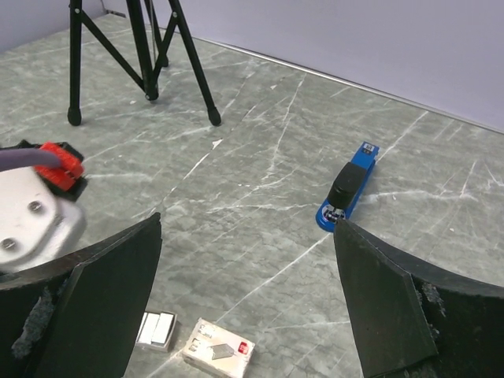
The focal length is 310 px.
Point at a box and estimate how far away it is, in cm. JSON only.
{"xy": [214, 350], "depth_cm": 25.7}
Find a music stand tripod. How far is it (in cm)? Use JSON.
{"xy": [147, 83], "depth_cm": 48.9}
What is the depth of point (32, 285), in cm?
6.9
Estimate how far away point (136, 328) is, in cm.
11.9
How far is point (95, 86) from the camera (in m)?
0.545
